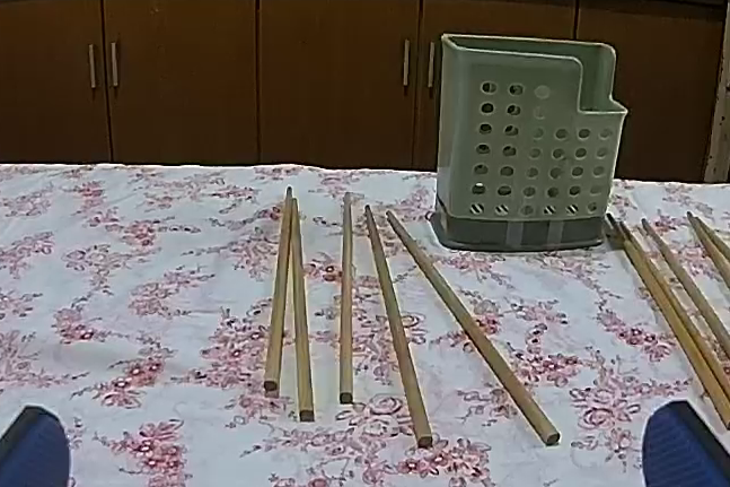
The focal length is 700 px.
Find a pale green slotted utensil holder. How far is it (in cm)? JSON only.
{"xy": [528, 113], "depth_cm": 45.4}
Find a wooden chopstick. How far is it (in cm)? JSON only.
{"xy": [472, 328], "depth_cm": 39.3}
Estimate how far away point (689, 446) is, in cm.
9.9
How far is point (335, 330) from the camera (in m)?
0.393
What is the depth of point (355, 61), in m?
1.603
